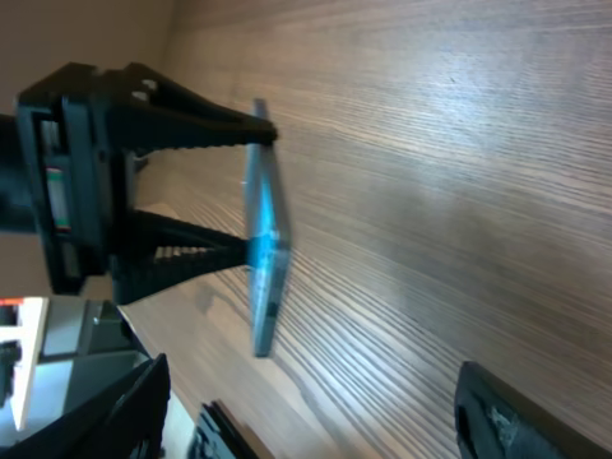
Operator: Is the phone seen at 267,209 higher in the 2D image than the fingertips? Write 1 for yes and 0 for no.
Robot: 1
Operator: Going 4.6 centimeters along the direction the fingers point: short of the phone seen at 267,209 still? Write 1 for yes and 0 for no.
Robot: 1
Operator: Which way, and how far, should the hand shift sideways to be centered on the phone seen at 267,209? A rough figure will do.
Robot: 2 centimeters to the left
